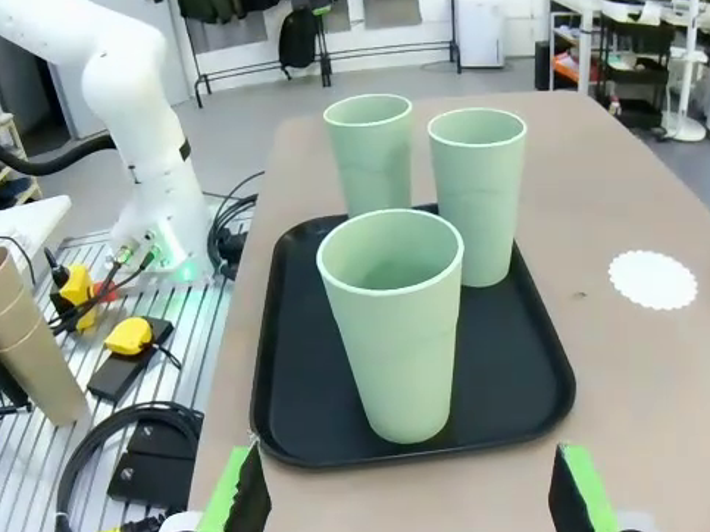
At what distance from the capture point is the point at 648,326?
0.45m

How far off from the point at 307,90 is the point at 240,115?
572 millimetres

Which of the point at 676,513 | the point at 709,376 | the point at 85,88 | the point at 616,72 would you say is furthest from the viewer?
the point at 616,72

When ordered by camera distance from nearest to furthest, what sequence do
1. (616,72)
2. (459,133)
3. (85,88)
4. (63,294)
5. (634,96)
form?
1. (459,133)
2. (85,88)
3. (63,294)
4. (616,72)
5. (634,96)

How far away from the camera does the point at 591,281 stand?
50.7 centimetres

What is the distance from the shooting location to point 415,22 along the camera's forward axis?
3922 mm

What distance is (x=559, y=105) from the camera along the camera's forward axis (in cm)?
89.8

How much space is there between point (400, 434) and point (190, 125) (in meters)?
3.73

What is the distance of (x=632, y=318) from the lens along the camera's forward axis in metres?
0.46

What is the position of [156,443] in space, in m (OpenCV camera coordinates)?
(-0.240, 0.206, 0.583)

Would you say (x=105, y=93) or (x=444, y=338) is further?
(x=105, y=93)

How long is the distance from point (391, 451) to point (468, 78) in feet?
12.30

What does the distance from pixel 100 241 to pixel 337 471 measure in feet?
2.75

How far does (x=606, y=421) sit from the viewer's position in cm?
37.4

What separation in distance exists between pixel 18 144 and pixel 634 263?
12.174 feet

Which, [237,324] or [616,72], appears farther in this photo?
[616,72]

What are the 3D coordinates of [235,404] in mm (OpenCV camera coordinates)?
(-104, 118, 442)

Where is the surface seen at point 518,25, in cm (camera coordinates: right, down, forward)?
(128.0, -197.6, 390.3)

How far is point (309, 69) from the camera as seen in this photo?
13.804 feet

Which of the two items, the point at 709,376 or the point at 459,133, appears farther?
the point at 459,133

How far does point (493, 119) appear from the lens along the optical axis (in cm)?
47.8

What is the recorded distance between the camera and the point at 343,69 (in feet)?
13.59

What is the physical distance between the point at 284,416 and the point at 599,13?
2.93m
